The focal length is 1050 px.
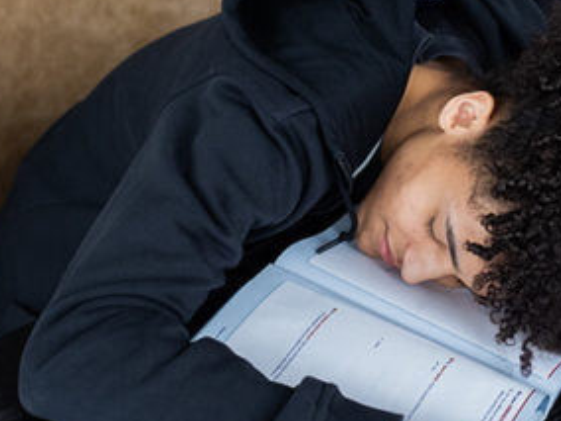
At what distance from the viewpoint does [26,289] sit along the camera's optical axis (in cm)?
116

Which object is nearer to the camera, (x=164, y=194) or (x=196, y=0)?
(x=164, y=194)

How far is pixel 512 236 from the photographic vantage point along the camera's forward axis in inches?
33.9

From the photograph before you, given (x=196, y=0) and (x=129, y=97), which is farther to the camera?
(x=196, y=0)

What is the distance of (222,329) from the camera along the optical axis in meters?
0.91

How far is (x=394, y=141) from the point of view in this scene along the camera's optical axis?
1.08 m

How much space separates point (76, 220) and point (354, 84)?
1.28 ft

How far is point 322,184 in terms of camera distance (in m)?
0.95

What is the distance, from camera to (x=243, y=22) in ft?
3.16

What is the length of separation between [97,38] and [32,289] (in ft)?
1.15

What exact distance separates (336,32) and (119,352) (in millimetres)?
359

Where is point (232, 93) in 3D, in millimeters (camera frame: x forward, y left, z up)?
(894, 41, 100)

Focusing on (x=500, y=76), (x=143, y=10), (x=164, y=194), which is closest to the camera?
(x=164, y=194)

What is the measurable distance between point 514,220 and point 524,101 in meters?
0.13

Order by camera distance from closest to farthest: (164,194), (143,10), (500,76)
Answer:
(164,194) → (500,76) → (143,10)

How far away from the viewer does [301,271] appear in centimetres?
100

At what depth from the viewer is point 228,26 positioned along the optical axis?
3.06ft

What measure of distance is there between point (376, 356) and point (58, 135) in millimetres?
516

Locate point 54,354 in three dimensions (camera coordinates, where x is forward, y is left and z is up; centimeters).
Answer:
(82, 18, -11)

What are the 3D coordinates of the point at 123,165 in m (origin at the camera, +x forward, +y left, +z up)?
(1.14, 0.17, 0.05)

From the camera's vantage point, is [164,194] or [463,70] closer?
[164,194]

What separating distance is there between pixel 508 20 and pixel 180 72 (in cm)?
34

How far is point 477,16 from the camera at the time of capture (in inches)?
42.0
